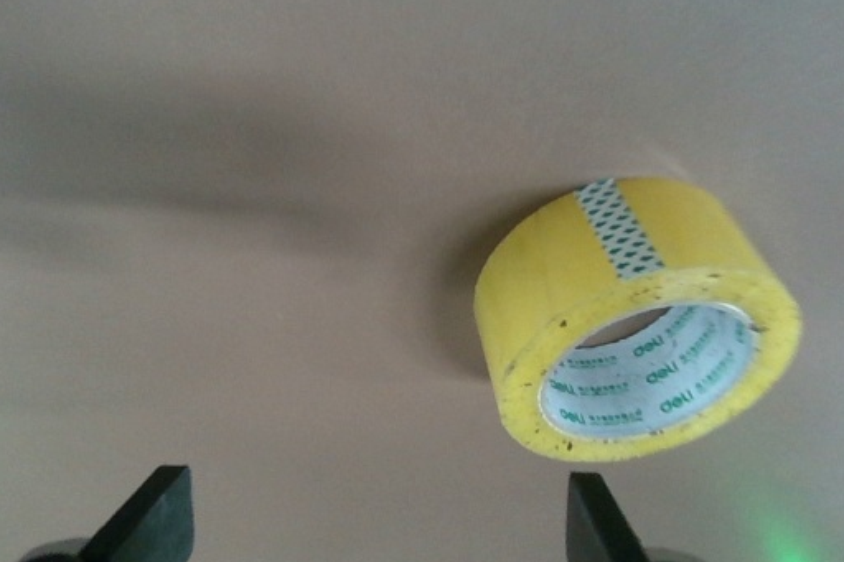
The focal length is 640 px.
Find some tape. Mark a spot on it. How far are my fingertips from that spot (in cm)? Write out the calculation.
Where the fingertips would meet: pixel (380, 505), depth ≈ 16.4 cm
Tape: pixel (688, 348), depth ≈ 26.8 cm
Forward = object depth - fingertip depth = 26.8 - 16.4 = 10.4 cm
Right of the fingertips ≈ 12.3 cm
Down from the fingertips ≈ -2.7 cm
Distance = sqrt(forward^2 + right^2 + down^2) = sqrt(10.4^2 + 12.3^2 + (-2.7)^2) = 16.3 cm
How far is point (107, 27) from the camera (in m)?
0.172
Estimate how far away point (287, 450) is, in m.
0.315
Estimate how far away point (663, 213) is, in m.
0.217
